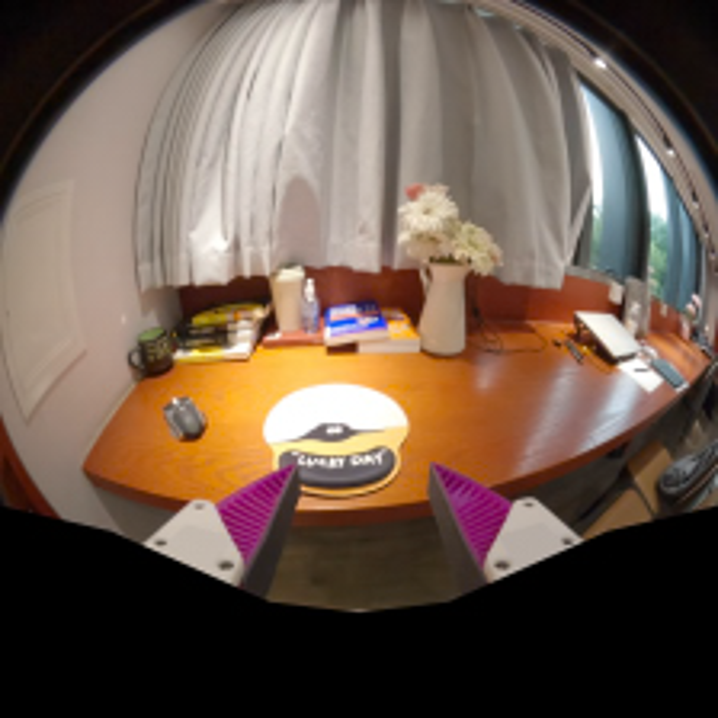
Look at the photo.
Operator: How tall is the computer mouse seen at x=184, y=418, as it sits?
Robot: ~3.9 cm
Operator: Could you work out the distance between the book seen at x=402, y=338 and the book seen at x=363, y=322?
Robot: ~10.5 cm
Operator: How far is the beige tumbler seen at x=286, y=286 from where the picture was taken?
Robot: ~65.4 cm
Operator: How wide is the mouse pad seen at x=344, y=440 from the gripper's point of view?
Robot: ~20.8 cm
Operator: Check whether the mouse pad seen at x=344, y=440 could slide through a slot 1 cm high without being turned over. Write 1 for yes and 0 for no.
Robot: 0
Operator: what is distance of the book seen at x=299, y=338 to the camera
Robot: ~69.2 cm
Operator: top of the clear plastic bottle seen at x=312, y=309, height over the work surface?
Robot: ~15.4 cm
